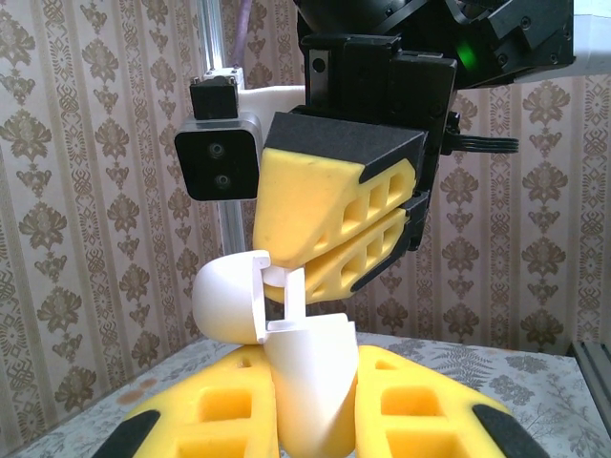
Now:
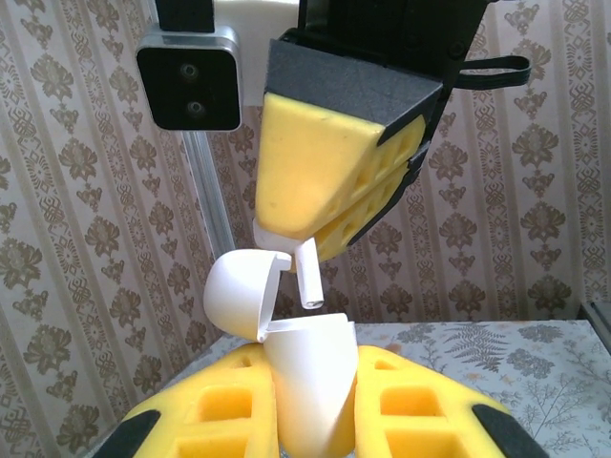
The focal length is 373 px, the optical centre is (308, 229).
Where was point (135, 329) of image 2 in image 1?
[140, 305]
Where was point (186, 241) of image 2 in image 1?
[199, 230]
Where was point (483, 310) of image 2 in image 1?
[475, 335]
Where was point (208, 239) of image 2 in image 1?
[220, 231]
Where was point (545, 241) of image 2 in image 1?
[543, 276]
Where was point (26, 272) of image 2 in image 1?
[50, 235]
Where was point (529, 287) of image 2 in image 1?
[522, 319]
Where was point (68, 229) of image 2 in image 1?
[93, 202]
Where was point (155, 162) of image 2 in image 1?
hidden
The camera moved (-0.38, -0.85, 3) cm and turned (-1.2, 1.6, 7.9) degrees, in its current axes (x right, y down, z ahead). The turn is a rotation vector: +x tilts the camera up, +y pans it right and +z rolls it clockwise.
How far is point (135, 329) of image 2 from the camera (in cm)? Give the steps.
Same point in image 1: (140, 305)
Lens distortion: small
Without the rotation = (140, 305) rotated by (1.2, -1.6, -7.9) degrees = (140, 321)
Disparity in y = 321 − 329 = -8 px, too small to triangulate
Depth by eye ≈ 68.6 cm
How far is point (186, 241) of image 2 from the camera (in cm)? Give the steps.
Same point in image 1: (199, 230)
Lens distortion: small
Without the rotation = (199, 230) rotated by (1.2, -1.6, -7.9) degrees = (188, 238)
Disparity in y = 238 − 241 = -3 px, too small to triangulate
Depth by eye ≈ 83.5 cm
